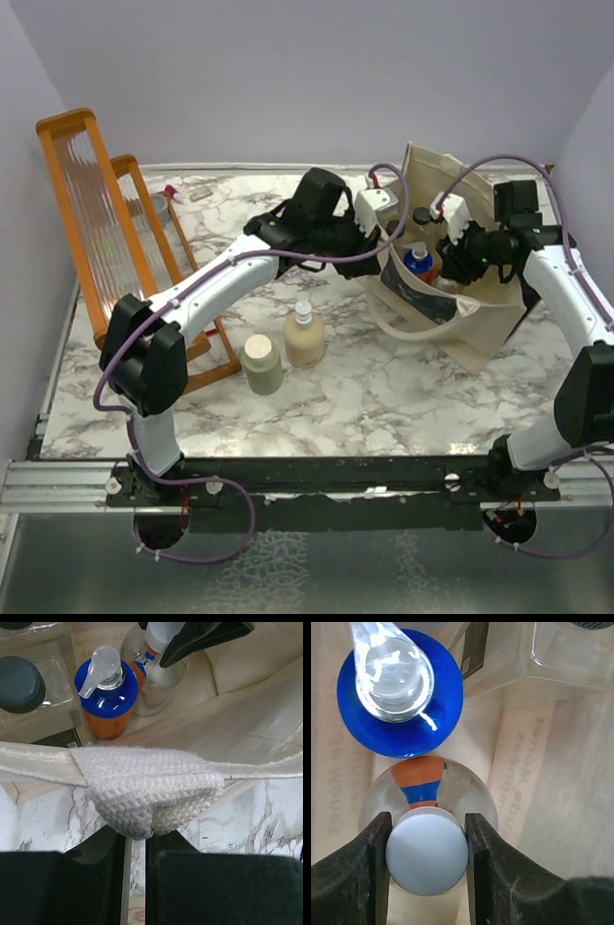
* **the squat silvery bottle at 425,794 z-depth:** 16.5 cm
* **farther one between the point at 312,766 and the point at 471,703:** the point at 471,703
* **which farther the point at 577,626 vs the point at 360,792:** the point at 360,792
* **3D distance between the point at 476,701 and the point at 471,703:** 0.5 cm
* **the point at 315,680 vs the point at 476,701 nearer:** the point at 315,680
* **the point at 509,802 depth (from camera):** 25.2 cm
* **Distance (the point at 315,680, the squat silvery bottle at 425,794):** 10.0 cm
